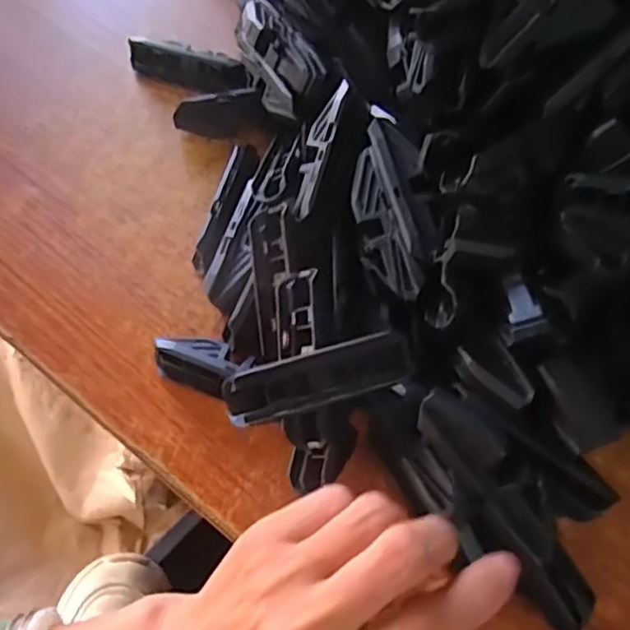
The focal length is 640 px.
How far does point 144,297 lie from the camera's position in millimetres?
322

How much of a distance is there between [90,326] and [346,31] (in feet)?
0.641

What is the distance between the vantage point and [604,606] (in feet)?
0.851

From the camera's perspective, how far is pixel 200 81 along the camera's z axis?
37.4cm

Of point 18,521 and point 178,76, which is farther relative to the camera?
point 18,521

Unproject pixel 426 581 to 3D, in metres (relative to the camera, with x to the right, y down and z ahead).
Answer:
(0.034, 0.081, 0.195)

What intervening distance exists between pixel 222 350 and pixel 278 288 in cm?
4.1

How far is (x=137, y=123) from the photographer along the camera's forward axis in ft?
1.216

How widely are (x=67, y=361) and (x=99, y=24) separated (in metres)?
0.230

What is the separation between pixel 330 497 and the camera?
0.221 meters

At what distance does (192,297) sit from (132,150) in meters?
0.102

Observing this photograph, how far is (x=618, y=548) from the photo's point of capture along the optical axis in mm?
268

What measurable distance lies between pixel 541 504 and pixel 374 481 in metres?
0.071

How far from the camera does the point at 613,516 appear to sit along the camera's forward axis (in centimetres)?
27.2

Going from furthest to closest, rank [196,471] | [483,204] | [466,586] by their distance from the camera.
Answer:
[196,471] → [483,204] → [466,586]

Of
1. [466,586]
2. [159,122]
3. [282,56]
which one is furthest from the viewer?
[159,122]

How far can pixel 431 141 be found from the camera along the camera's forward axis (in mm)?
264

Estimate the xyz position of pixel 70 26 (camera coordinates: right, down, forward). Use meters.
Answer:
(-0.155, -0.183, 0.408)

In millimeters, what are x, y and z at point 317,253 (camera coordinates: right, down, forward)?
(1, -28, 290)

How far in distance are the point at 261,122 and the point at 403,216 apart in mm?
126

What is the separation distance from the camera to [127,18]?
41.1 cm

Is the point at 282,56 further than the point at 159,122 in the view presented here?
No

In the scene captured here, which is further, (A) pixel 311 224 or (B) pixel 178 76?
(B) pixel 178 76
